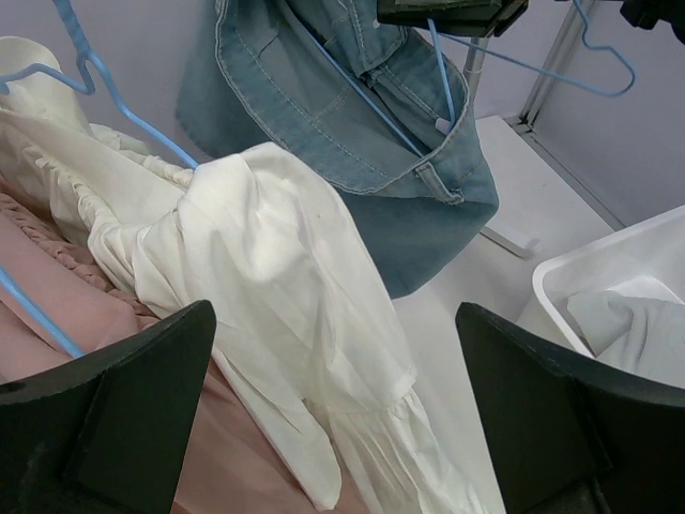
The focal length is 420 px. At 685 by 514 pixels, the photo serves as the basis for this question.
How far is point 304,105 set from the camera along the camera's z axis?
1.280 ft

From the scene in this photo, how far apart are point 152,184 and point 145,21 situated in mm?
390

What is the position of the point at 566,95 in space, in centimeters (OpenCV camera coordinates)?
(45.7, -33.9, 84.8)

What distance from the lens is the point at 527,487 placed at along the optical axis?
0.321 ft

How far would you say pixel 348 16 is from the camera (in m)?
0.351

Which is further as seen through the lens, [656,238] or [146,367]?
[656,238]

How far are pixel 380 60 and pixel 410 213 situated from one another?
133 millimetres

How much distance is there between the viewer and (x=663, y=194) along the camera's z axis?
732mm

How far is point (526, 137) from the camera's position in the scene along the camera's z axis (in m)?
0.903

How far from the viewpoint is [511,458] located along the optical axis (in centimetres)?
10.6

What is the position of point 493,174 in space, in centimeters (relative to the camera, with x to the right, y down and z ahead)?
(28.8, -16.7, 79.9)

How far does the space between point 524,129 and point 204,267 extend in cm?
91.6

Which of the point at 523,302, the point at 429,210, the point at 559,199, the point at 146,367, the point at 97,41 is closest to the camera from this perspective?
the point at 146,367

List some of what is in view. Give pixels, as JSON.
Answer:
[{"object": "white garment", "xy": [278, 267]}, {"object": "blue wire hanger", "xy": [369, 102]}, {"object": "pink garment", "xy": [64, 311]}, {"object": "bare blue hanger", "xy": [617, 93]}]

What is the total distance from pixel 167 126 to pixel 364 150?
393 millimetres

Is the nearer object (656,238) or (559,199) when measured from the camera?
(656,238)

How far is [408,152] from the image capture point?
0.362 meters

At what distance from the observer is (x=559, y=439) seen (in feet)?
0.272
